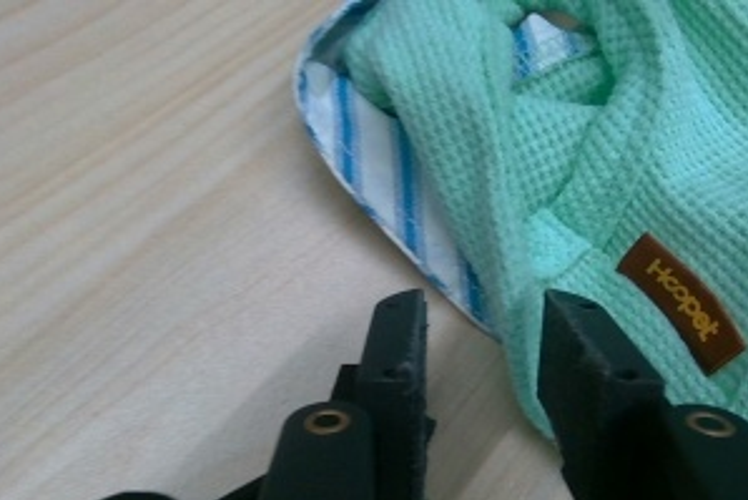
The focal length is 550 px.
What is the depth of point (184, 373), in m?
0.117
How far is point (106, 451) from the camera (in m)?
0.110
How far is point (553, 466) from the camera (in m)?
0.120
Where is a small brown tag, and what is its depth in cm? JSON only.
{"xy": [671, 285], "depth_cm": 10.5}
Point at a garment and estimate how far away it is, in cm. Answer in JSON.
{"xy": [716, 126], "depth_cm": 13.5}
